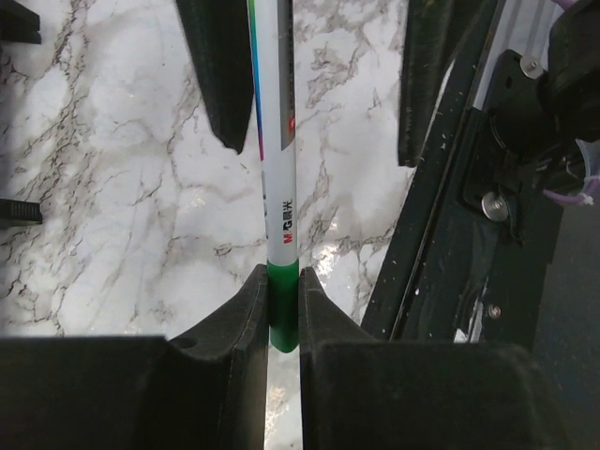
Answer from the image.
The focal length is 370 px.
**Question:** Between the marker at (278, 141) and point (391, 80), how far is it? Report lengths in inches.
**Answer:** 11.9 in

**Question:** What is the depth separation between the marker at (278, 141) and point (515, 227), the farther of the two? Report lengths in inches.
**Answer:** 9.8 in

**Question:** Depth of point (162, 152) from the viewer? Report lengths in inches.
**Answer:** 11.1 in

**Question:** Which is closer: point (258, 275), point (64, 81)?
**Answer:** Point (258, 275)

**Question:** what is distance of point (174, 223) to the camera
Report lengths in inches.
**Answer:** 10.8 in

**Question:** Verify: point (226, 156) has smaller depth from the camera than point (391, 80). Write 1 for yes and 0 for no.
**Answer:** 1

